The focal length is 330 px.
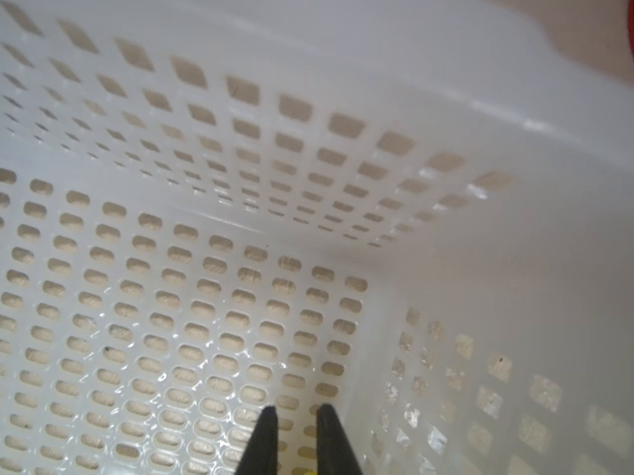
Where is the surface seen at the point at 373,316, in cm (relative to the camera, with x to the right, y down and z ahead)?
(2.6, 3.5, 16.1)

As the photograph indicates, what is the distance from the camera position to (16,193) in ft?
0.445

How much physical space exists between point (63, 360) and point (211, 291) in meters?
0.072

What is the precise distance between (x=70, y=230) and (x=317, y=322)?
0.382 feet

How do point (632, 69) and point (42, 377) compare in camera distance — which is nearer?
point (42, 377)

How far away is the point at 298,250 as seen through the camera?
156 millimetres

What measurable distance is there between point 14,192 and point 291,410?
153 millimetres

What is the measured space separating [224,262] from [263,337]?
3.8cm

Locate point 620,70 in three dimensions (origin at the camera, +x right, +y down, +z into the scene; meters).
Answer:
(0.145, -0.075, 0.169)

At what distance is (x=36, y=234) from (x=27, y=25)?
4.29 inches

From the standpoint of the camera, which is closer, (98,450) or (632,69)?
(98,450)

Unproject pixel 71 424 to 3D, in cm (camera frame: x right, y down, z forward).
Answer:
(-11.2, 8.0, 14.5)

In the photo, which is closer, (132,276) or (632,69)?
(132,276)

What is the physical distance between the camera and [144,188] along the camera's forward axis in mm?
142

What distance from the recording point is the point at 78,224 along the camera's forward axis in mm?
139

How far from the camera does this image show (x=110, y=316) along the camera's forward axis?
145 millimetres

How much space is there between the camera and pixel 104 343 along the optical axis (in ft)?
0.477

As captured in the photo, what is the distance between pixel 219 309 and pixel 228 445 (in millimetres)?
62

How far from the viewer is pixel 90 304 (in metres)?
0.143

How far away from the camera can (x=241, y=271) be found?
0.500ft

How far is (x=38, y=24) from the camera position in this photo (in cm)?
5.9
